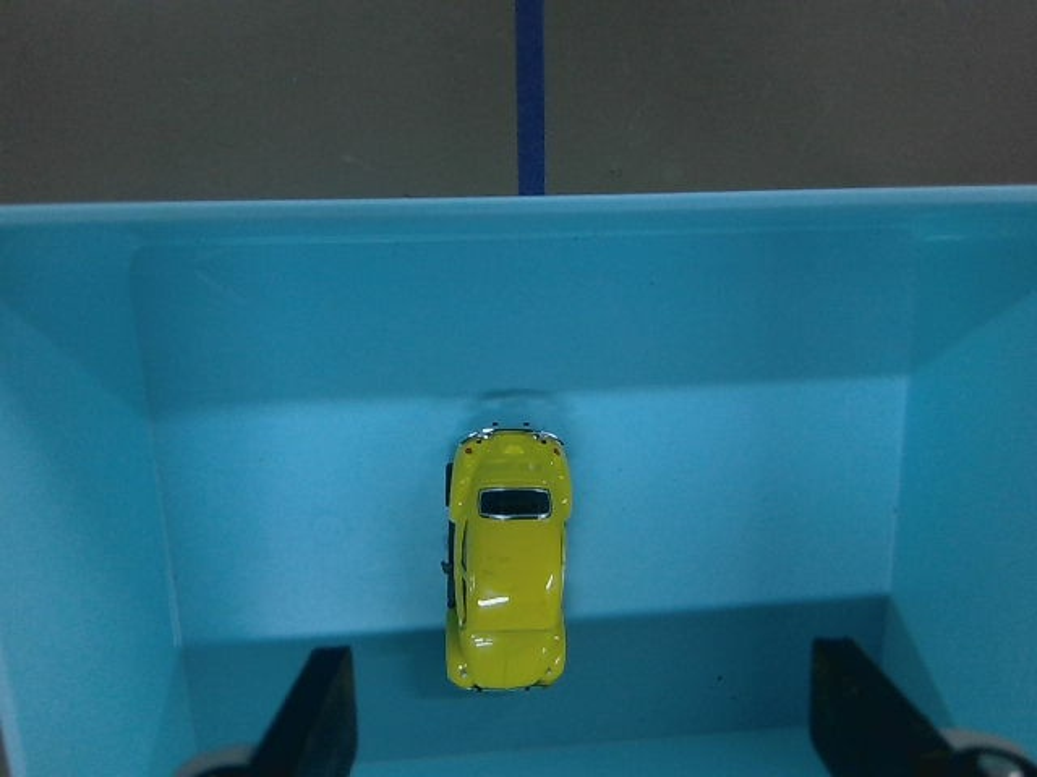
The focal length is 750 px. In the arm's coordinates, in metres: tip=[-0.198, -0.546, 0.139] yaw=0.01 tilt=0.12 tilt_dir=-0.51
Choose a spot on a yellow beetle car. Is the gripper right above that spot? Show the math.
Yellow beetle car: pixel (509, 486)
Where the gripper would land: (524, 502)
Gap right in the picture ≈ -0.005 m
Gap up in the picture ≈ 0.005 m
Picture right, in the arm's axes = (cos(yaw), sin(yaw)) = (cos(0.01), sin(0.01)) = (1.000, 0.010)
Picture up, in the arm's axes = (-sin(yaw), cos(yaw)) = (-0.010, 1.000)
Move = gap right * picture right + gap up * picture up = -0.005 * (1.000, 0.010) + 0.005 * (-0.010, 1.000) = (-0.005, 0.005) m
New position = tip + move = (-0.198, -0.546) + (-0.005, 0.005) = (-0.203, -0.541) m
Distance to move = sqrt((-0.005)^2 + 0.005^2) = 0.007 m
Lined up (within 0.02 m)? 0.007 < 0.02, so yes
